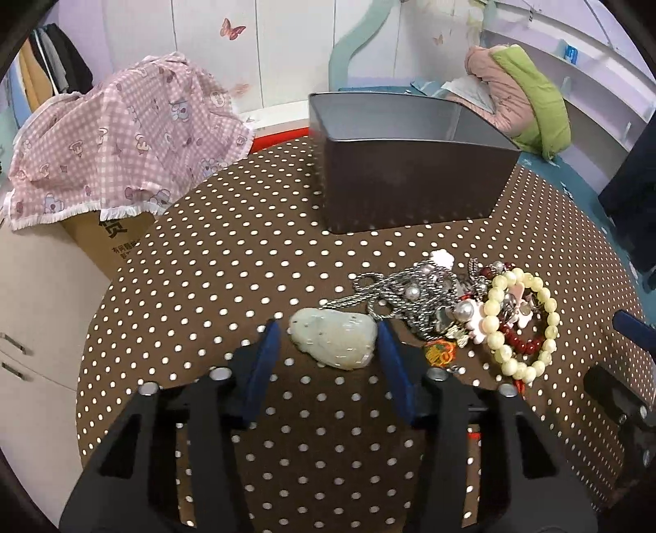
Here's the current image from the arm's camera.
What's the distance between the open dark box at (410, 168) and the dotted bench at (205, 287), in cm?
Estimated: 14 centimeters.

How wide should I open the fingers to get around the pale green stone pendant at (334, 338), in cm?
About 3 centimeters.

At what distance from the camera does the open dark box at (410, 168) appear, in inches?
The open dark box at (410, 168) sits about 5 inches away.

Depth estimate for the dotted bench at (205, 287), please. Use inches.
The depth is 6 inches.

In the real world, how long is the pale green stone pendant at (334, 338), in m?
It's 0.04 meters long.

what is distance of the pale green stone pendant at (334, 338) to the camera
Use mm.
112 millimeters or so.

